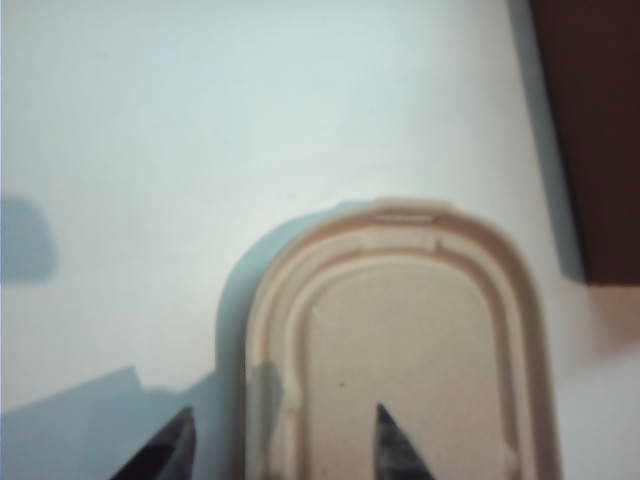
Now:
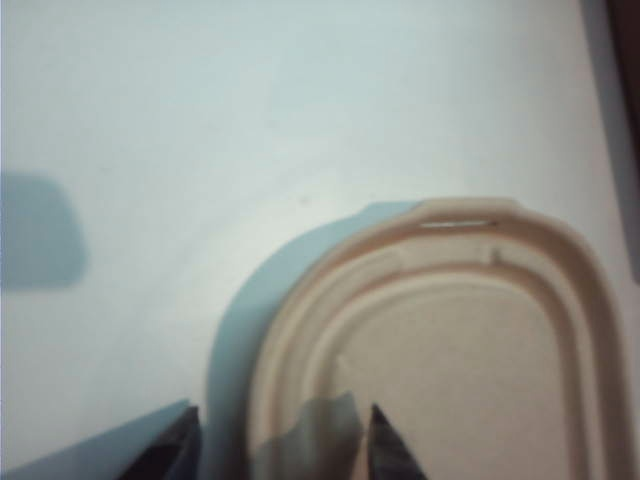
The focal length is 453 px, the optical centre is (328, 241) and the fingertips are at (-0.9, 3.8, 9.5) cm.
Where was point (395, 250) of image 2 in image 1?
[357, 234]
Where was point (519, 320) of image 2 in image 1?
[459, 297]
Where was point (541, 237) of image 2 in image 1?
[475, 232]
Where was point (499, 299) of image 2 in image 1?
[442, 279]
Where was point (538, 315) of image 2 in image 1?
[474, 293]
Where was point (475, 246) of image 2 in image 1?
[421, 236]
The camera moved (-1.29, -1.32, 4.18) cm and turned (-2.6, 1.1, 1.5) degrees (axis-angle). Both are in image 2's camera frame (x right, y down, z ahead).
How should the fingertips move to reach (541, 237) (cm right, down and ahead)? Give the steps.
Same point in image 1: (475, 232)
Lens distortion: small
With the camera's turn undone = (475, 232) rotated by (2.6, -1.1, -1.5) degrees = (465, 208)
Parallax in x = 465 - 541 = -76 px
Pixels from centre = 465 - 328 = 137 px
Depth = (focal length · move right - pixels from centre · move ahead) / parallax = (453 · (-1.29) - 137 · 4.18) / (-76) = (-584.37 - 572.66) / (-76) = -1157.03 / (-76) = 15.2 cm
Right of the camera = (x - centre x) · depth / focal length = (541 - 328) · 15.2 / 453 = 7.1 cm
Down from the camera = (y - centre y) · depth / focal length = (237 - 241) · 15.2 / 453 = -0.1 cm
From the fingertips = (right, down, depth) - fingertips = (7.1, -0.1, 15.2) - (-0.9, 3.8, 9.5) = (8.0, -3.9, 5.7) cm
Between the fingers? no
